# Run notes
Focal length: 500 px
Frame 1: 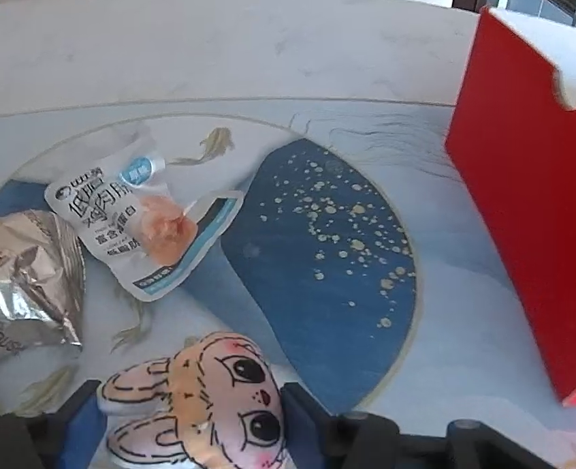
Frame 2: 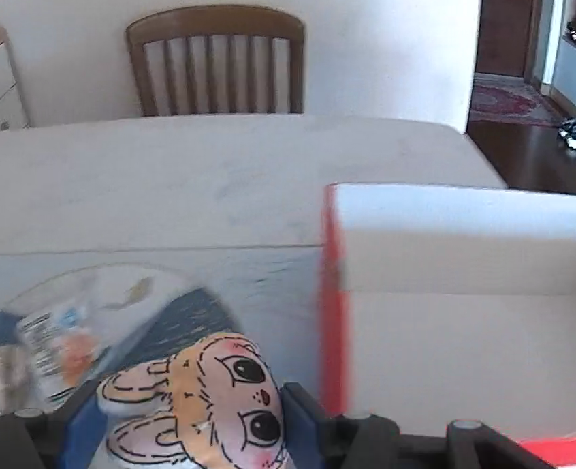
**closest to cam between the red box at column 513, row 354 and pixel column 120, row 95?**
the red box at column 513, row 354

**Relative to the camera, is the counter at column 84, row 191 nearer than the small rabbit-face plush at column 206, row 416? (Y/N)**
N

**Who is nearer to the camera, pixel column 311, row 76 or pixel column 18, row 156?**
pixel column 18, row 156

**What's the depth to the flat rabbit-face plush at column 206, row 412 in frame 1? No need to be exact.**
117 mm

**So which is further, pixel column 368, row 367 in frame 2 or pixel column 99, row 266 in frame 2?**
pixel column 99, row 266 in frame 2

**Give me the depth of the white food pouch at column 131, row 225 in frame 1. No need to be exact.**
243 mm

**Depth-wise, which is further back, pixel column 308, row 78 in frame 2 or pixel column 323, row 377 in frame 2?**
pixel column 308, row 78 in frame 2

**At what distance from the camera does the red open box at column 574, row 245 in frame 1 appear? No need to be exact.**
209 mm

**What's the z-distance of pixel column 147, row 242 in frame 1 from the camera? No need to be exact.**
237 mm

